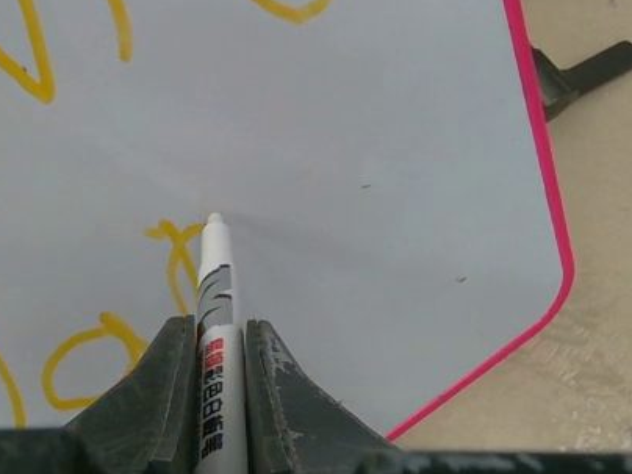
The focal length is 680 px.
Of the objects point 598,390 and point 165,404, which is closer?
point 165,404

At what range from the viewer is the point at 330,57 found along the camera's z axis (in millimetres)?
188

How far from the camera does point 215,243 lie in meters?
0.179

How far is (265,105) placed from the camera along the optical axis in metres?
0.185

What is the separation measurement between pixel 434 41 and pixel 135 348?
0.128 meters

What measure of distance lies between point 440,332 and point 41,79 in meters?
0.177

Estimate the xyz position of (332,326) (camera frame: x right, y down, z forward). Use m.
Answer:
(0.005, 0.031, 0.241)

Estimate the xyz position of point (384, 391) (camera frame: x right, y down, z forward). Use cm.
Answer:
(2.5, 6.0, 27.1)

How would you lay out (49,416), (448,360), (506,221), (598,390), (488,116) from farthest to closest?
(598,390)
(448,360)
(506,221)
(488,116)
(49,416)

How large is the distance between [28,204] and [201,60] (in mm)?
57

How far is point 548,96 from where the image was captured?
0.339m

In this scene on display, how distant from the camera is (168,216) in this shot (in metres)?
0.188

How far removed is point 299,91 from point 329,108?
0.012 metres

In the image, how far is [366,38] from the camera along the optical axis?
0.191 meters

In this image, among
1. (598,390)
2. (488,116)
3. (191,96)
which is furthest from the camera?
(598,390)

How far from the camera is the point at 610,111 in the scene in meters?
0.362

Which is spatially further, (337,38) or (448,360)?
(448,360)

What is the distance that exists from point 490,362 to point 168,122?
0.596 feet

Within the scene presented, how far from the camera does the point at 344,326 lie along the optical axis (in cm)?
24.4

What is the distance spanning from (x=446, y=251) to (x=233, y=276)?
0.109 m

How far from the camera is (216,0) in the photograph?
0.164 metres

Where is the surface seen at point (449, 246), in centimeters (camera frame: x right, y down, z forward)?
(4.6, 0.3, 24.8)

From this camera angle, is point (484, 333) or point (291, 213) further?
point (484, 333)
